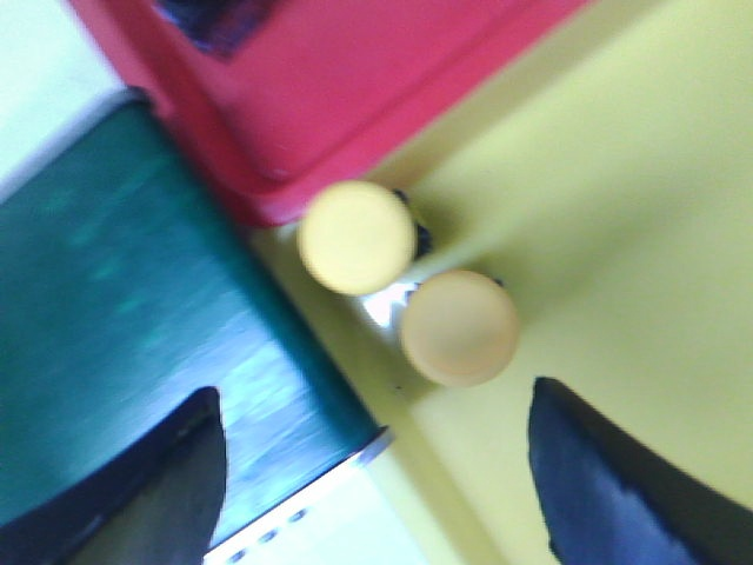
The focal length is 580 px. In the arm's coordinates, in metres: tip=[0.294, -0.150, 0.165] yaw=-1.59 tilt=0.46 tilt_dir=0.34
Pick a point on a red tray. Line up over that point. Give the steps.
Red tray: pixel (338, 79)
Going straight down, the gripper lands at: (426, 379)
Offset right in the picture ~ -0.044 m
Offset up in the picture ~ 0.131 m
Picture right, in the arm's axes = (cos(yaw), sin(yaw)) = (cos(-1.59), sin(-1.59)) = (-0.019, -1.000)
Picture up, in the arm's axes = (-sin(yaw), cos(yaw)) = (1.000, -0.019)
Move = offset right * picture right + offset up * picture up = -0.044 * (-0.019, -1.000) + 0.131 * (1.000, -0.019) = (0.132, 0.042) m
New position = tip + move = (0.294, -0.150) + (0.132, 0.042) = (0.426, -0.108) m
Length of the move = sqrt(0.132**2 + 0.042**2) = 0.139 m
Already lined up (within 0.02 m)? 0.139 >= 0.02, so no
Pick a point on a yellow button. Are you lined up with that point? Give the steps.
Yellow button: pixel (357, 230)
Going straight down, the gripper lands at: (426, 379)
Offset right in the picture ~ -0.021 m
Offset up in the picture ~ 0.051 m
Picture right, in the arm's axes = (cos(yaw), sin(yaw)) = (cos(-1.59), sin(-1.59)) = (-0.019, -1.000)
Picture up, in the arm's axes = (-sin(yaw), cos(yaw)) = (1.000, -0.019)
Move = offset right * picture right + offset up * picture up = -0.021 * (-0.019, -1.000) + 0.051 * (1.000, -0.019) = (0.051, 0.020) m
New position = tip + move = (0.294, -0.150) + (0.051, 0.020) = (0.345, -0.130) m
Length of the move = sqrt(0.051**2 + 0.020**2) = 0.055 m
Lined up (within 0.02 m)? 0.055 >= 0.02, so no
